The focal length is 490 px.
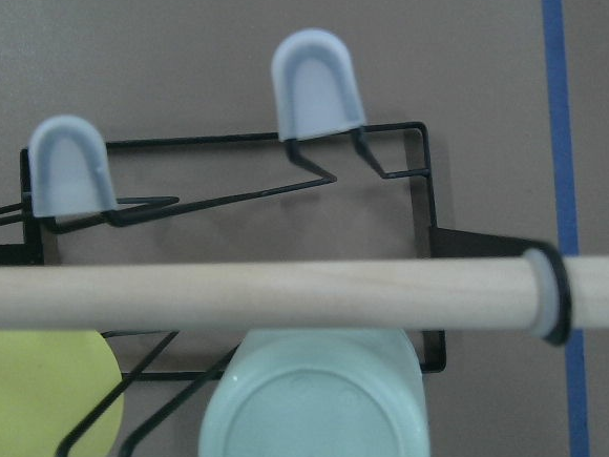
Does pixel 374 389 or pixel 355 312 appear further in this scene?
pixel 374 389

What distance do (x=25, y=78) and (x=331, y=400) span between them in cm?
27.8

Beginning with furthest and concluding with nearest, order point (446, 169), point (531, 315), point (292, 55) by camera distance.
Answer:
point (446, 169)
point (292, 55)
point (531, 315)

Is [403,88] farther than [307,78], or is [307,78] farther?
[403,88]

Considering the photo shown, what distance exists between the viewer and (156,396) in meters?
0.29

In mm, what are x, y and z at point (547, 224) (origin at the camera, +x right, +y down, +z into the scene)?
(131, -2, 261)

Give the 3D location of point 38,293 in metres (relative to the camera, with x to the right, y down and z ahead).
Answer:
(-0.055, 0.014, 0.102)

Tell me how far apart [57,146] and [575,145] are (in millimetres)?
250

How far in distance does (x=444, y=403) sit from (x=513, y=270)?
19.8cm

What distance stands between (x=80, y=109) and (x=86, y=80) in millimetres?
18

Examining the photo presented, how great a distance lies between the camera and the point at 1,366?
16.3 centimetres

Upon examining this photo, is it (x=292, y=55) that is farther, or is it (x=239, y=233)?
(x=239, y=233)

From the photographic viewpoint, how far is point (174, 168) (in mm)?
282

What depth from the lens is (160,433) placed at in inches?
11.29

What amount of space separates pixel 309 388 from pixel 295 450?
0.02m

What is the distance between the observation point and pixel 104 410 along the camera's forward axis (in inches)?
7.43

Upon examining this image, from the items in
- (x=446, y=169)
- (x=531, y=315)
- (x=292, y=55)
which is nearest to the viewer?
(x=531, y=315)

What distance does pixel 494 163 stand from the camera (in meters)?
0.26

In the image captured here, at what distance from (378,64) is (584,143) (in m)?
0.12

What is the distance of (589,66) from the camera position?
0.26 metres

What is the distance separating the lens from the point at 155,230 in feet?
0.93

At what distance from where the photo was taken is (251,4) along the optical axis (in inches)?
10.90

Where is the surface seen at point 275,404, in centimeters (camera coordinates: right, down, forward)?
(-0.7, 4.3, 12.0)
